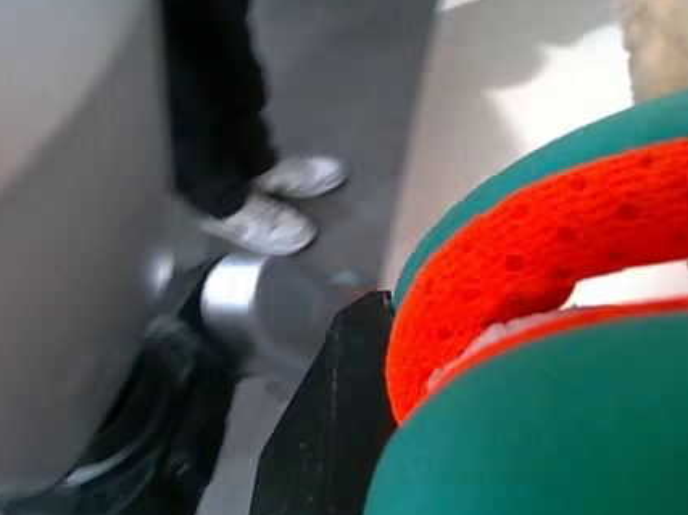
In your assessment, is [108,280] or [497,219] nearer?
[497,219]

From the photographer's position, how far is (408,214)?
0.34m

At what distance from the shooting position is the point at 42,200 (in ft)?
0.41

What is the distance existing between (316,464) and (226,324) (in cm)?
27.4

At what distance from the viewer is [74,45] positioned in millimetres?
136

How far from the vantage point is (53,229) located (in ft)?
0.42

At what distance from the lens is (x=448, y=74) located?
394mm

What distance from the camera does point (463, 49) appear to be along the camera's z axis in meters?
0.41

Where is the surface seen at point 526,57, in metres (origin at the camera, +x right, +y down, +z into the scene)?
(0.113, -0.125, 0.389)

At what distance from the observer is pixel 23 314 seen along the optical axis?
5.02 inches

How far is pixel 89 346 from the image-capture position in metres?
0.15

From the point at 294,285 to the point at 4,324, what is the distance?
0.23m

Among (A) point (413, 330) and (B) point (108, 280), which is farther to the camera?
(B) point (108, 280)

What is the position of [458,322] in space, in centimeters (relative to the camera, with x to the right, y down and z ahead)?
(1.1, 0.6, 6.0)

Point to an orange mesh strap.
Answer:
[635, 245]

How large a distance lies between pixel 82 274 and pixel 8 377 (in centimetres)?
2.5

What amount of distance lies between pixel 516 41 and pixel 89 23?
31.9 centimetres

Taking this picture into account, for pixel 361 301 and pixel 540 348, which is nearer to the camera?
pixel 540 348
